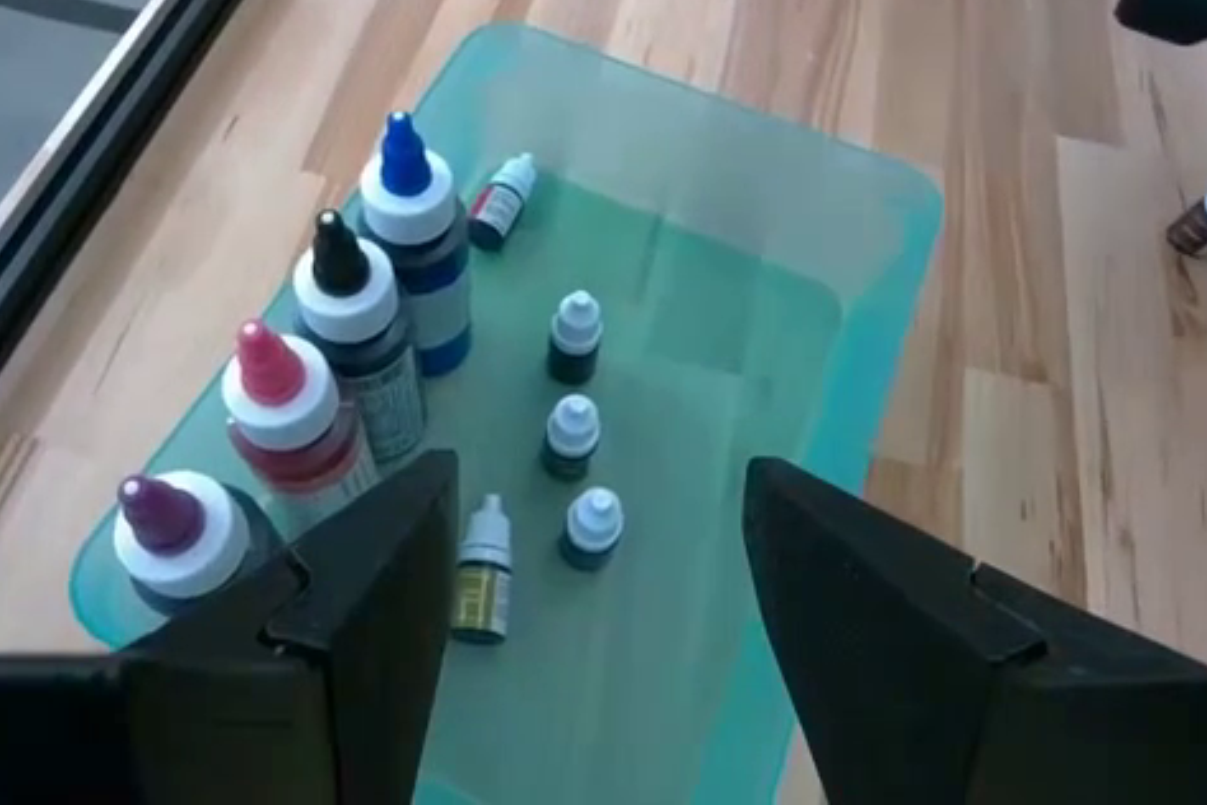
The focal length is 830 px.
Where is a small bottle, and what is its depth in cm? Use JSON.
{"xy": [482, 551], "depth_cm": 27.3}
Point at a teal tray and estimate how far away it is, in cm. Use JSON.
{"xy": [737, 230], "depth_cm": 35.1}
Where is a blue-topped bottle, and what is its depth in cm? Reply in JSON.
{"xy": [416, 222], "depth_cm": 24.6}
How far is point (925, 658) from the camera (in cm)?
6.8
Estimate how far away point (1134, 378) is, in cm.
33.4
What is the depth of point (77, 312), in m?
0.33
